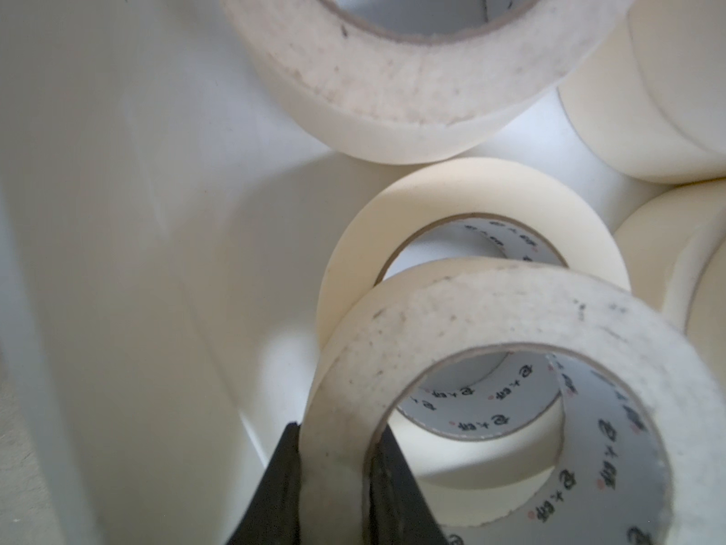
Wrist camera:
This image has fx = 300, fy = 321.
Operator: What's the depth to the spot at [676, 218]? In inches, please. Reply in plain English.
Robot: Roughly 5.1 inches from the viewpoint.
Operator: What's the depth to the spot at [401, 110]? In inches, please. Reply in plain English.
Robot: Roughly 2.9 inches from the viewpoint.
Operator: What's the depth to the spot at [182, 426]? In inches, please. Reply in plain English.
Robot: Roughly 3.5 inches from the viewpoint.
